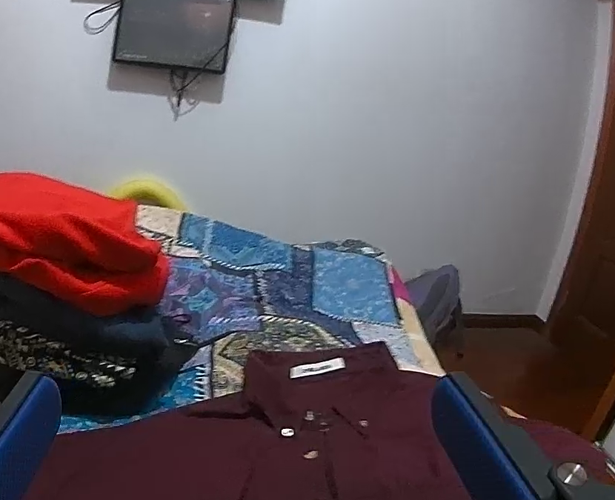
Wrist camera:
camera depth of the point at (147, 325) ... 51 cm
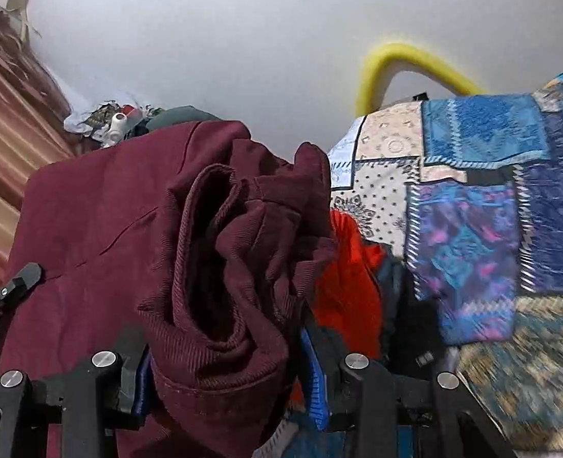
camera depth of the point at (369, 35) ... 100 cm
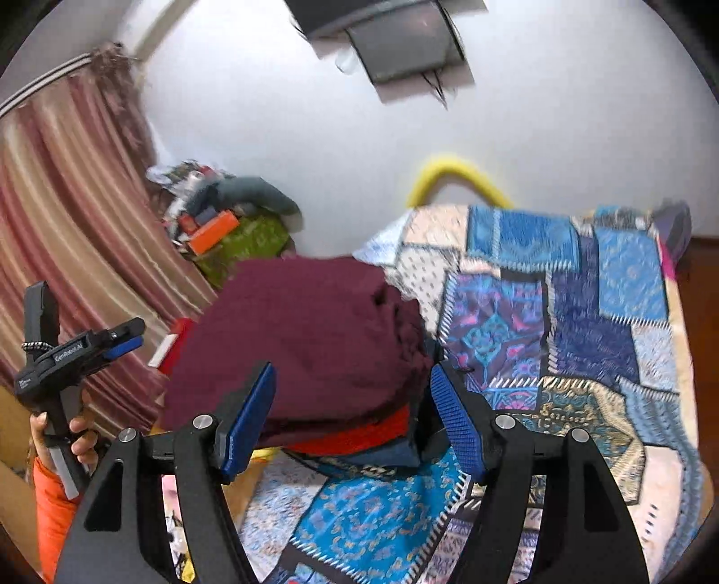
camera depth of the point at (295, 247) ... 176 cm
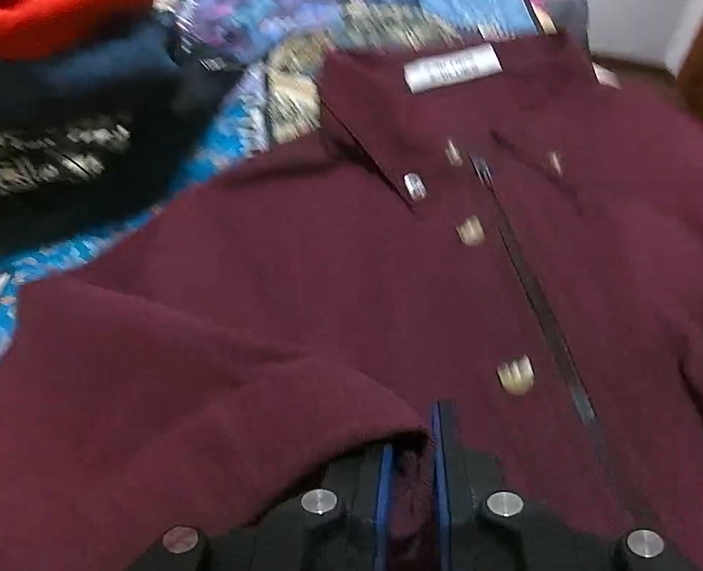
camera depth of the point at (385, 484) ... 8 cm
